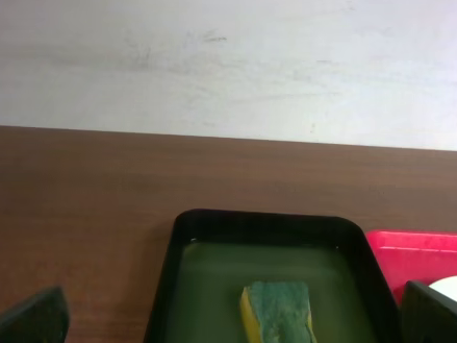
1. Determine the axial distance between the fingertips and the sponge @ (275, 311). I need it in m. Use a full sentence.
The sponge @ (275, 311) lies ahead of the gripper tips, along the gripper axis, by 0.120 meters.
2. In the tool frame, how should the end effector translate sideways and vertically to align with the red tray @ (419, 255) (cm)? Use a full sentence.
To line the gripper up with the red tray @ (419, 255) in its own frame, it should move 20.1 centimeters to the right and 16.3 centimeters down.
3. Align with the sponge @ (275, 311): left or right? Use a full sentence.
To bring the tool in line with the sponge @ (275, 311), nudge it right.
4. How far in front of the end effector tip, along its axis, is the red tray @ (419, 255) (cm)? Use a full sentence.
In the pointing direction, the distance still to close between the jaws and the red tray @ (419, 255) is 22.5 centimeters.
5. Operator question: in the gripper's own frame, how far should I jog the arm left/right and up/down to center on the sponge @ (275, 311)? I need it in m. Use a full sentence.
In the gripper frame, pointing the fingers straight at the sponge @ (275, 311) calls for a shift of 0.031 meters to the right and 0.133 meters down.
